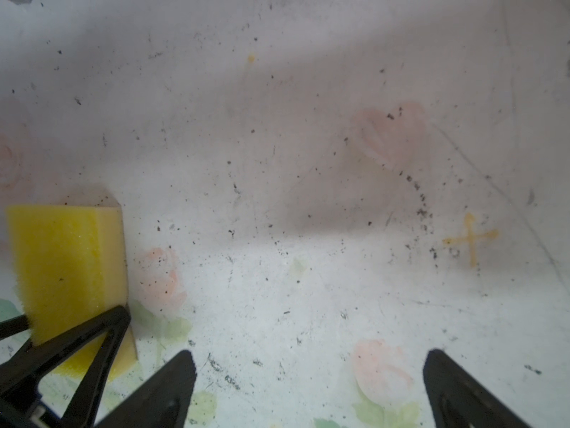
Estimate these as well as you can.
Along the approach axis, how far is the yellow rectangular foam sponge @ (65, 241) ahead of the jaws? 0.070m
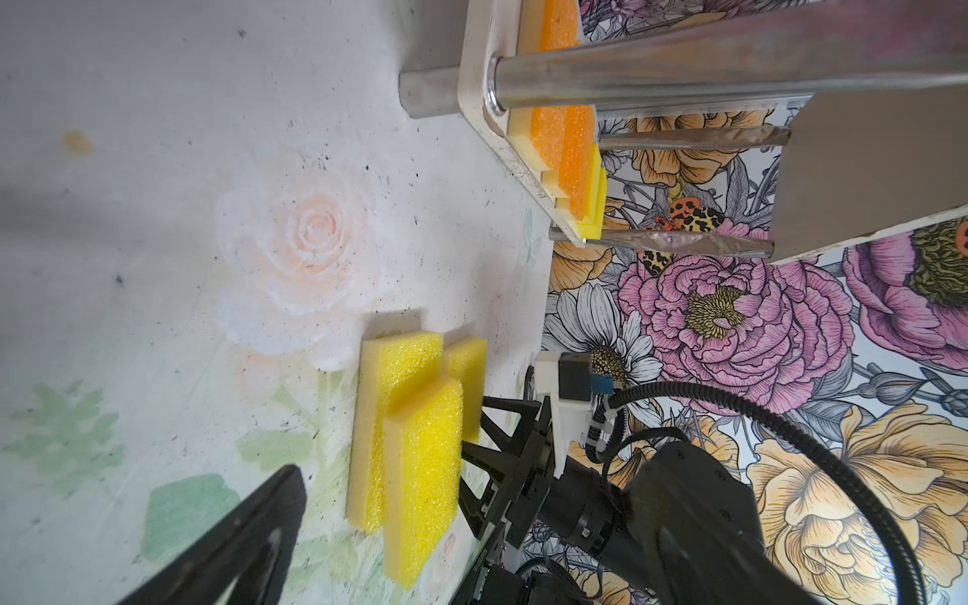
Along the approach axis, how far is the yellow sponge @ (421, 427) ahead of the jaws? 0.092m
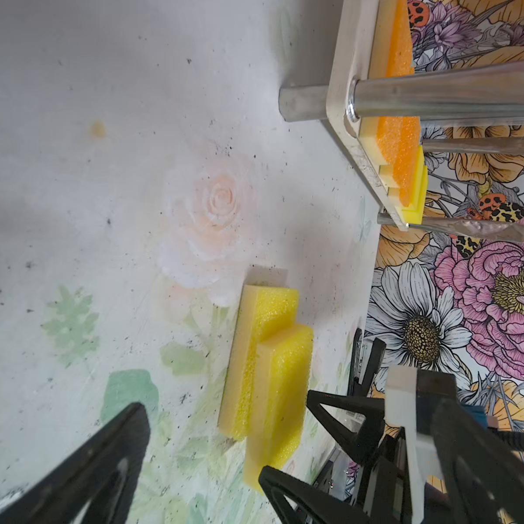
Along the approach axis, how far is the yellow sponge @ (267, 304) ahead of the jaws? 0.139m
